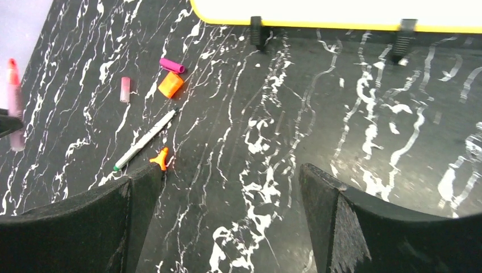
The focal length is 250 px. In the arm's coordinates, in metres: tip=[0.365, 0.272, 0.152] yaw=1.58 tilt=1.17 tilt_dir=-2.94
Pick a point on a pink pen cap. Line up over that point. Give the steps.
Pink pen cap: pixel (169, 65)
Spot straight below the gripper: (284, 183)
Offset right in the image ~ -0.151 m
Offset up in the image ~ 0.170 m
Image right, in the arm's axes = (cos(yaw), sin(yaw)) = (cos(1.58), sin(1.58)) = (-0.009, 1.000)
Image up, in the arm's axes = (-sin(yaw), cos(yaw)) = (-1.000, -0.009)
Move = offset right * image right + offset up * image up = -0.151 * (-0.009, 1.000) + 0.170 * (-1.000, -0.009) = (-0.169, -0.153) m
Goal = tip + move = (0.365, 0.272) + (-0.169, -0.153) = (0.196, 0.119) m
Distance to move = sqrt((-0.169)**2 + (-0.153)**2) = 0.228 m
Lined up before moving (within 0.02 m)? 0.228 >= 0.02, so no
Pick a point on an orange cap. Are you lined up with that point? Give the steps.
Orange cap: pixel (173, 82)
Spot straight below the gripper: (284, 183)
Offset right in the image ~ -0.143 m
Offset up in the image ~ 0.142 m
Image right, in the arm's axes = (cos(yaw), sin(yaw)) = (cos(1.58), sin(1.58)) = (-0.009, 1.000)
Image up, in the arm's axes = (-sin(yaw), cos(yaw)) = (-1.000, -0.009)
Move = offset right * image right + offset up * image up = -0.143 * (-0.009, 1.000) + 0.142 * (-1.000, -0.009) = (-0.141, -0.144) m
Goal = tip + move = (0.365, 0.272) + (-0.141, -0.144) = (0.224, 0.128) m
Distance to move = sqrt((-0.141)**2 + (-0.144)**2) = 0.202 m
Lined up (within 0.02 m)? 0.202 >= 0.02, so no
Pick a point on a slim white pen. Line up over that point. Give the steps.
Slim white pen: pixel (136, 148)
Spot straight below the gripper: (284, 183)
Offset right in the image ~ -0.208 m
Offset up in the image ~ 0.058 m
Image right, in the arm's axes = (cos(yaw), sin(yaw)) = (cos(1.58), sin(1.58)) = (-0.009, 1.000)
Image up, in the arm's axes = (-sin(yaw), cos(yaw)) = (-1.000, -0.009)
Move = offset right * image right + offset up * image up = -0.208 * (-0.009, 1.000) + 0.058 * (-1.000, -0.009) = (-0.056, -0.209) m
Goal = tip + move = (0.365, 0.272) + (-0.056, -0.209) = (0.309, 0.063) m
Distance to move = sqrt((-0.056)**2 + (-0.209)**2) = 0.216 m
Lined up before moving (within 0.02 m)? 0.216 >= 0.02, so no
